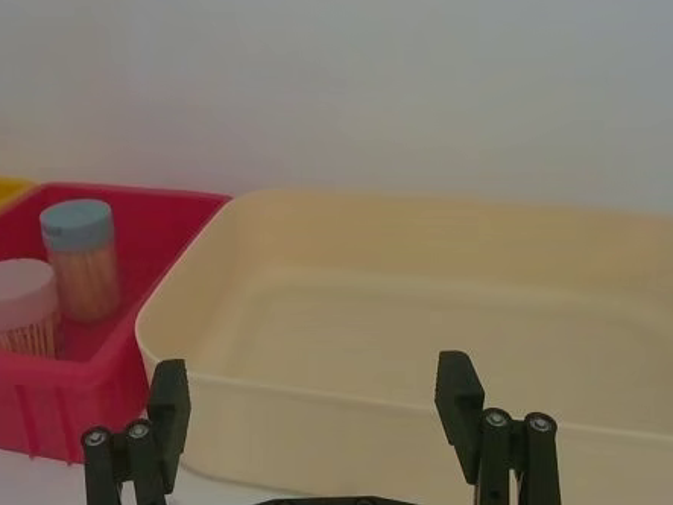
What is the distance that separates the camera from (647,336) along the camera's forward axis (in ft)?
1.48

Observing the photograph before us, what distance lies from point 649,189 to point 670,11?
13.5 cm

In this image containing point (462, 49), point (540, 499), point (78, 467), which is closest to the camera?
point (540, 499)

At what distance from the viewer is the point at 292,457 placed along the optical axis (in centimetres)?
28.4

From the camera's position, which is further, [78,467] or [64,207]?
[64,207]

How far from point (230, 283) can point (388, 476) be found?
0.22 meters

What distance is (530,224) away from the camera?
47.5 centimetres

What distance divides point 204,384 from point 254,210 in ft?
0.76

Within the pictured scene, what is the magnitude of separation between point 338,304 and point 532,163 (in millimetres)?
197

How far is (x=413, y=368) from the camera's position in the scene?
408mm

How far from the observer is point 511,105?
1.586 ft

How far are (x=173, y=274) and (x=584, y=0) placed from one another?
1.153 ft

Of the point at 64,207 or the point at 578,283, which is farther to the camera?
the point at 578,283

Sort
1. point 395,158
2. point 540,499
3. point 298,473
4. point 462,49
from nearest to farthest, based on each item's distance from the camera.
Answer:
point 540,499
point 298,473
point 462,49
point 395,158

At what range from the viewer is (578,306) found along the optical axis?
484 mm

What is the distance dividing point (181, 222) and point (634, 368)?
0.35m

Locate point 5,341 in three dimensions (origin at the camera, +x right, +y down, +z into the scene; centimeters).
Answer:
(-18.9, 5.1, 32.7)

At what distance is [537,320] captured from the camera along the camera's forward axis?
1.527 ft

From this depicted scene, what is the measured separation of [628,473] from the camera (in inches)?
10.17

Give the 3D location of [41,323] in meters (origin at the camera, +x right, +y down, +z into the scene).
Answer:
(-0.172, 0.042, 0.338)

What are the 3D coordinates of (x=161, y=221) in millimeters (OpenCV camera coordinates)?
(-147, -26, 492)

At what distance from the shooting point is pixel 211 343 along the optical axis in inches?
16.12
